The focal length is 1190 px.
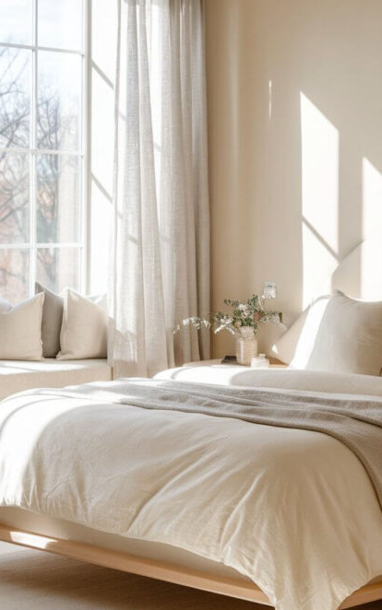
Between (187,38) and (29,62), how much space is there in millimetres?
955

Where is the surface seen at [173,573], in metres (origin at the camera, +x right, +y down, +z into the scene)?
(-0.06, 0.86, 3.85)

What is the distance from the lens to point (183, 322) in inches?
277

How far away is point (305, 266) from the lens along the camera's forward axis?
6.73 metres

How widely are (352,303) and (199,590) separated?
1.81 m

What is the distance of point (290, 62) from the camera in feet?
22.3

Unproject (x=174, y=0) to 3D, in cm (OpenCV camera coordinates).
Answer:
(-10, -181, 704)

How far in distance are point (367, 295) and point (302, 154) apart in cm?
98

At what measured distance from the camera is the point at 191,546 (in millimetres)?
3699

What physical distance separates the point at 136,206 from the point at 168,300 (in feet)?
2.01

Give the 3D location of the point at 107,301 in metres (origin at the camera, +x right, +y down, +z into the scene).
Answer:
(-0.50, -0.02, 7.08)

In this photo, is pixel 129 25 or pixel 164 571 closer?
pixel 164 571

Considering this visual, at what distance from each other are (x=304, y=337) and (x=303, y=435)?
203 cm

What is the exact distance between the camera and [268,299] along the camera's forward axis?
273 inches

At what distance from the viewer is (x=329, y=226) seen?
259 inches

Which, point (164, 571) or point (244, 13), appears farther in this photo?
point (244, 13)

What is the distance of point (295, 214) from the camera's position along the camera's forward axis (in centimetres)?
681

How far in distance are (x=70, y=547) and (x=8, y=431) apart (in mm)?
507

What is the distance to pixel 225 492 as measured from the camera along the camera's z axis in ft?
12.1

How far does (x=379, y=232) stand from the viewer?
6231mm

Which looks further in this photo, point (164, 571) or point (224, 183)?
point (224, 183)
